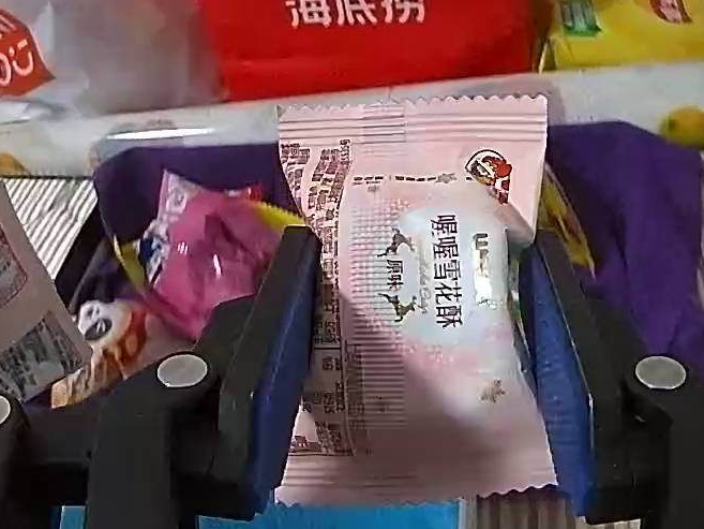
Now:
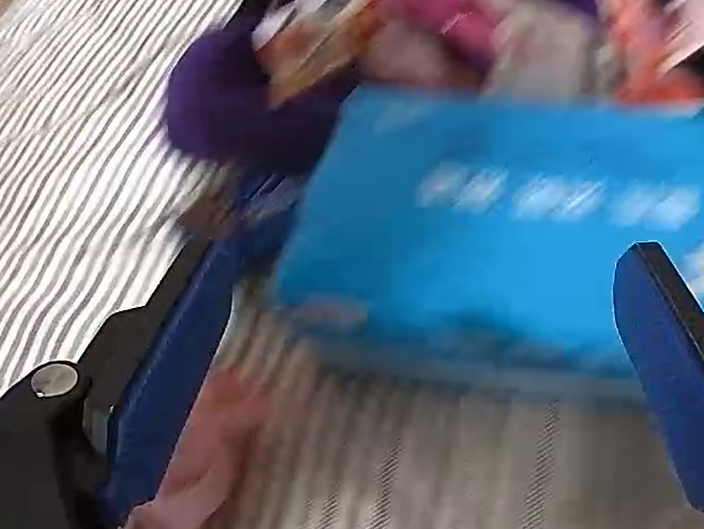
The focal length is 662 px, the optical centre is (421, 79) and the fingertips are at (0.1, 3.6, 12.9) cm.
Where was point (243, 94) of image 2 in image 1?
[36, 408]
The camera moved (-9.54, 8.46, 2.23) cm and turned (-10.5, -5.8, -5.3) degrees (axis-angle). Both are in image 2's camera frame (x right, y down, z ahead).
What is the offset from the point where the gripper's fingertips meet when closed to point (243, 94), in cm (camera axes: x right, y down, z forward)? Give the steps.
Match in image 1: (36, 408)
Lens distortion: too large to triangulate
Estimated depth ≈ 26.8 cm
Right of the camera ≈ -7.4 cm
Down from the camera ≈ 0.7 cm
Offset = (right, down, depth) − fingertips = (-7.4, 0.7, 26.8) − (0.1, 3.6, 12.9) = (-7.5, -2.9, 13.9) cm
Between the fingers? no
